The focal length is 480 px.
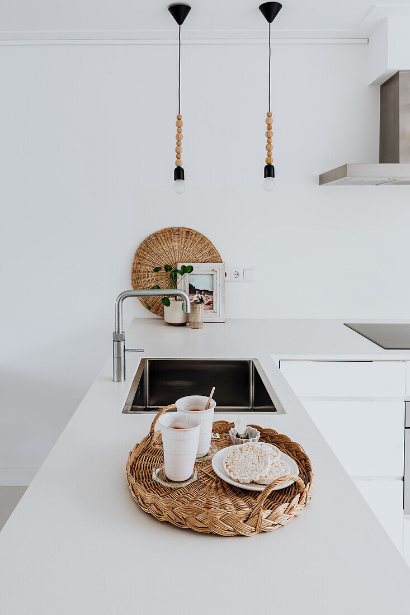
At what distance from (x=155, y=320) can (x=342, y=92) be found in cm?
152

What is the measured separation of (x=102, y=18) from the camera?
221cm

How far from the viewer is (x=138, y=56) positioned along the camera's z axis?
2.45 metres

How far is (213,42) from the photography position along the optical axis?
2414 millimetres

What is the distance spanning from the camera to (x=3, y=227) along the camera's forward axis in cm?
254

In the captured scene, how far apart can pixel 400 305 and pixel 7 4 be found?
2.35 meters

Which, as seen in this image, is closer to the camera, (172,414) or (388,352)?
(172,414)

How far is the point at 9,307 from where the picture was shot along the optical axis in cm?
259

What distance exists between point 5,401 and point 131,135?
5.22 ft

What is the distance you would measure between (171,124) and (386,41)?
108cm

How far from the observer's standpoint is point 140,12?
2.14m

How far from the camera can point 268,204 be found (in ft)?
8.33

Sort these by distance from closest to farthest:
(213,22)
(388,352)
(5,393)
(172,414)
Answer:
(172,414) < (388,352) < (213,22) < (5,393)

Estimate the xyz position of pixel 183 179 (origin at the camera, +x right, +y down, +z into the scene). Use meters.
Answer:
(-0.10, -0.61, 2.30)

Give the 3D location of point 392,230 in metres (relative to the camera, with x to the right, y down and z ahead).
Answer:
(0.99, -0.41, 2.55)

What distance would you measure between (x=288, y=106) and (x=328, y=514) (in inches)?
86.0

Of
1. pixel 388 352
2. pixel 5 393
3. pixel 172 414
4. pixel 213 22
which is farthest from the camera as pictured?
pixel 5 393

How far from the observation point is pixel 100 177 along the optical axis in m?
2.51

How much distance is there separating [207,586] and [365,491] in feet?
4.46

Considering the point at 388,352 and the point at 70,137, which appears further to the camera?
the point at 70,137

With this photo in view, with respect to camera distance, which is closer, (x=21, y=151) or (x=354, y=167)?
(x=354, y=167)

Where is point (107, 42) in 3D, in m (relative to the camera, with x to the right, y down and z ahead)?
(-0.49, -1.33, 2.42)

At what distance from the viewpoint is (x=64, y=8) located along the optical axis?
211 centimetres
